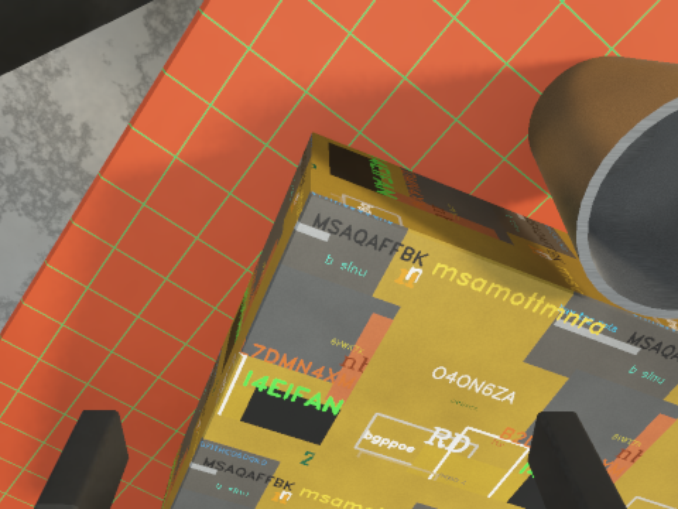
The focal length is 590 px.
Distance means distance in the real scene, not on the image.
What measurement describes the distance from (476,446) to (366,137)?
0.13 meters

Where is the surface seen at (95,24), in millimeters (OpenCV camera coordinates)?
(-277, -261, 659)

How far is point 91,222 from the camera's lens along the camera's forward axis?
245 millimetres

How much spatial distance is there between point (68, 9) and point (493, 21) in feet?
1.62

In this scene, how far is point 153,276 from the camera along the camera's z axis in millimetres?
259

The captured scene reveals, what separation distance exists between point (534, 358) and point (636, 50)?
11.6cm

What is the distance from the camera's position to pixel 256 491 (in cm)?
24.3

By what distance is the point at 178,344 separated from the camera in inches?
10.94

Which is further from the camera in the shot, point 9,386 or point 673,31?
point 9,386

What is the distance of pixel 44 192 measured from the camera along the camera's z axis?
1238mm

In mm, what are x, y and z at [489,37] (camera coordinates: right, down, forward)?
(53, -77, 215)

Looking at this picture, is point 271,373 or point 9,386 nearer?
point 271,373

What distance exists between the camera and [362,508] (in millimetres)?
249

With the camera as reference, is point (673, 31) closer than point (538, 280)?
No

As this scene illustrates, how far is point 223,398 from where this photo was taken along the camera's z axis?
21.7 cm

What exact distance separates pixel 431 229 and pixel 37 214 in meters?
1.27

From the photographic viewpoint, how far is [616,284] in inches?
7.12
